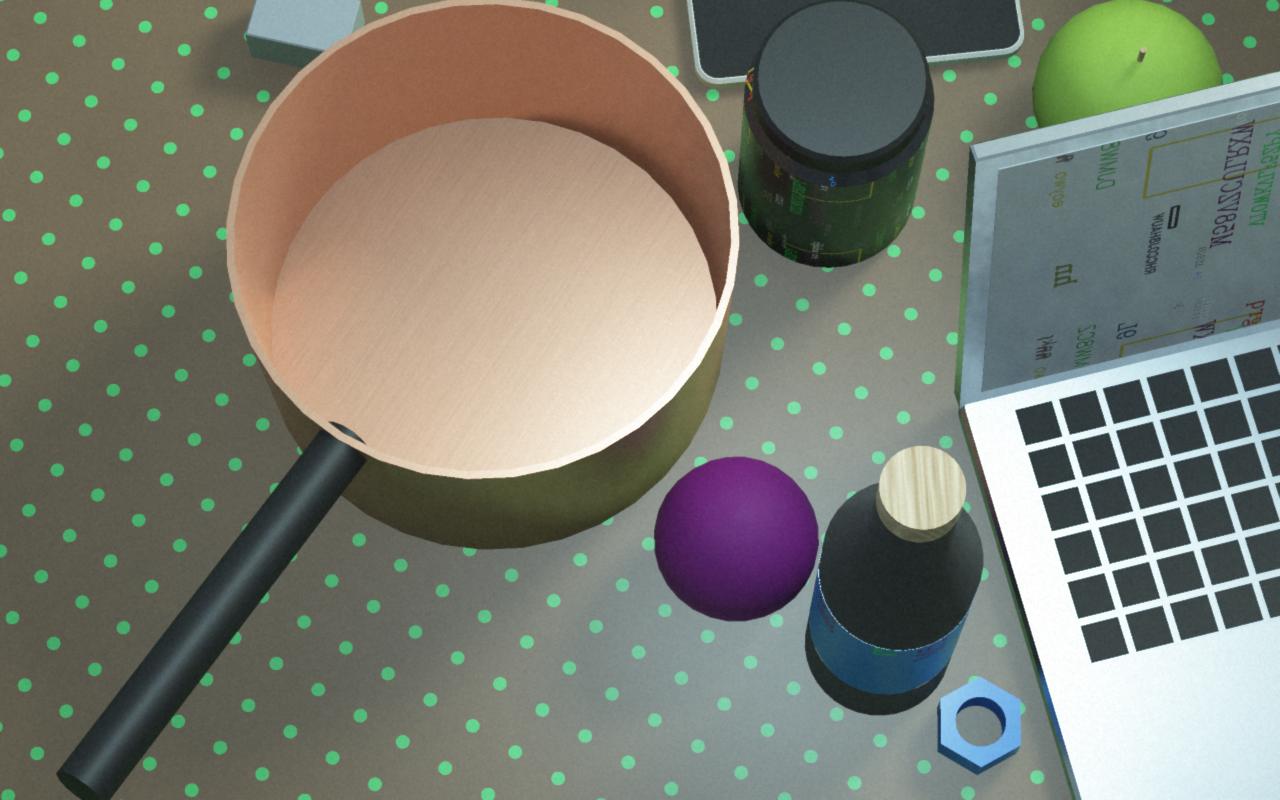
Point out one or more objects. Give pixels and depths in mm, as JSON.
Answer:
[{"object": "block", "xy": [300, 28], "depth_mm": 1438}, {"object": "bottle", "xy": [894, 586], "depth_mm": 1217}]

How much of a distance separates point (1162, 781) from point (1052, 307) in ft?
0.641

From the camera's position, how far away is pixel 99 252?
143.4 cm

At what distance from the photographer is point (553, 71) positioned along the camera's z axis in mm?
1395

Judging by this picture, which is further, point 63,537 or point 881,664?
point 63,537

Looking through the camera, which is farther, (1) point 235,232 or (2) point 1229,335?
(2) point 1229,335

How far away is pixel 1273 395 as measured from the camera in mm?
1401

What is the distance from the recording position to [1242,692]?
4.475 feet

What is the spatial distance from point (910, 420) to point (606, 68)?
196 millimetres

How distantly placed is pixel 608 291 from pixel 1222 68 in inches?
11.21

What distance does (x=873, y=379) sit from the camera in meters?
1.417

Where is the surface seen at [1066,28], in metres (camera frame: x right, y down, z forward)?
(0.178, -0.155, 1.405)

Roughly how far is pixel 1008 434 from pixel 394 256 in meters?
0.269

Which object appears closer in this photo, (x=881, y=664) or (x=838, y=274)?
(x=881, y=664)

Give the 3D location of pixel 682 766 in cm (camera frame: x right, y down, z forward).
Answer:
(1.7, 14.9, 136.7)

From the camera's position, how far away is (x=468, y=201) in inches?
56.56

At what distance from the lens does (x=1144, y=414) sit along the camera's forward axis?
4.588 ft

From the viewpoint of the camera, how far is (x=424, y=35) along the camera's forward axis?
1362 mm
